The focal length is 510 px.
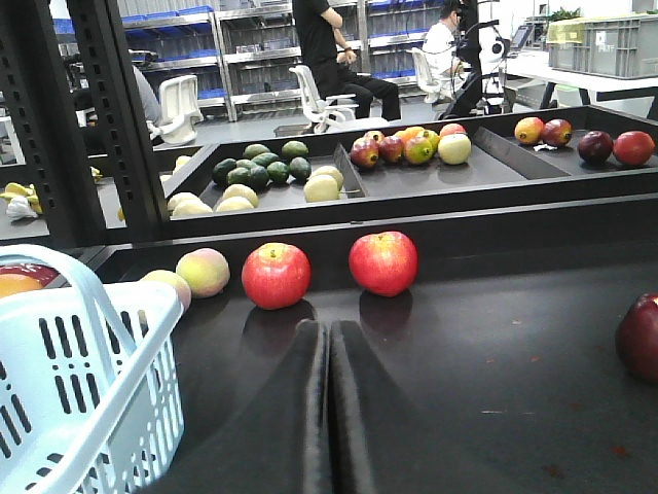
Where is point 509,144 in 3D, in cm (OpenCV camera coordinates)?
(45.7, -21.7, 127.4)

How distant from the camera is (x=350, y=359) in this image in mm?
95

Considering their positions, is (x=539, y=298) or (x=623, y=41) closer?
(x=539, y=298)

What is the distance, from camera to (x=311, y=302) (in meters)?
0.734

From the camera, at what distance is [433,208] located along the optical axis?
2.970 feet

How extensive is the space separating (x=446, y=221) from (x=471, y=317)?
0.194 metres

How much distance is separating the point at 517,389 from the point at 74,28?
29.45 inches

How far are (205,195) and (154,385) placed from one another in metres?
0.909

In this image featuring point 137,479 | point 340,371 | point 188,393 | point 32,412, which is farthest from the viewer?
point 188,393

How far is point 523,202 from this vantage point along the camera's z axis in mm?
899

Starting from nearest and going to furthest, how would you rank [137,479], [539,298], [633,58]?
1. [137,479]
2. [539,298]
3. [633,58]

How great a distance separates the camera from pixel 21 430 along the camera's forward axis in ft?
1.604

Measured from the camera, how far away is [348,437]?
7.4cm

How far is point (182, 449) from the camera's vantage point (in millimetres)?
487

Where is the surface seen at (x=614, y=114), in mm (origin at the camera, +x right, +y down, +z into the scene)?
(765, -311, 1360)

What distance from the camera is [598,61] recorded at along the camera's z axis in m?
2.094

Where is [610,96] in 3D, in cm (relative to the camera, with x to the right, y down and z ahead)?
(104.1, -49.7, 187.6)

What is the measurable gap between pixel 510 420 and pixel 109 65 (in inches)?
27.58

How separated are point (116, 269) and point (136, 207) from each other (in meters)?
0.103

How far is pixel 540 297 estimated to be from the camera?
674mm

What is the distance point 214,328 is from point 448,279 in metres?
0.343

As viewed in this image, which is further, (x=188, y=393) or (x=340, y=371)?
(x=188, y=393)

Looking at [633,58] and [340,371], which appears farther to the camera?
[633,58]
